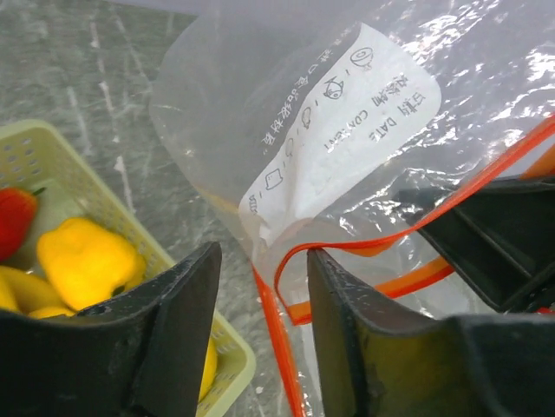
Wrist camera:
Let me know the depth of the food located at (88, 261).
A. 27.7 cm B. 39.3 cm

A. 27.7 cm

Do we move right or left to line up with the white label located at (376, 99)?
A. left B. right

B. right

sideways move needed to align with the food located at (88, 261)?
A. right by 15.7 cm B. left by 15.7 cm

B. left by 15.7 cm

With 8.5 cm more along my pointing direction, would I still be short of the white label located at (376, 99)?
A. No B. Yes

A. No

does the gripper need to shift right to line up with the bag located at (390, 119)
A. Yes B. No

A. Yes

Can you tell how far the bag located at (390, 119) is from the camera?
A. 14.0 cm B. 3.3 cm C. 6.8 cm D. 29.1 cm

A. 14.0 cm

